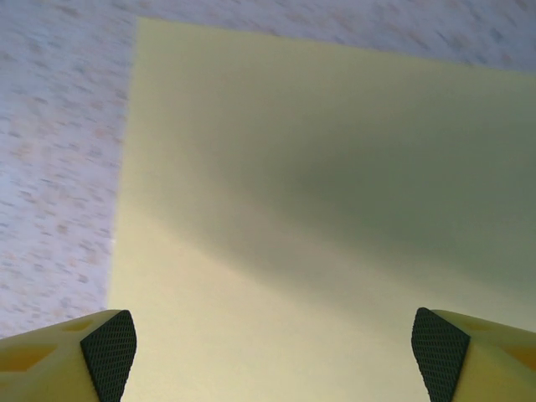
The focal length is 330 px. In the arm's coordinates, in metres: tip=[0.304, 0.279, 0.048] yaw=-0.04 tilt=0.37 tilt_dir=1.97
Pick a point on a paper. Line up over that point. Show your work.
Paper: at (319, 190)
Spot straight below the gripper: (289, 277)
Error right in the image ≈ 0.012 m
Error up in the image ≈ 0.035 m
Image right, in the arm's axes = (cos(yaw), sin(yaw)) = (cos(-0.04), sin(-0.04)) = (0.999, -0.040)
Image up, in the arm's axes = (-sin(yaw), cos(yaw)) = (0.040, 0.999)
Move = error right * image right + error up * image up = 0.012 * (0.999, -0.040) + 0.035 * (0.040, 0.999) = (0.013, 0.034) m
New position = tip + move = (0.304, 0.279) + (0.013, 0.034) = (0.317, 0.313) m
Length of the move = sqrt(0.013^2 + 0.034^2) = 0.036 m
Lined up before the move (within 0.02 m)? 0.036 >= 0.02, so no
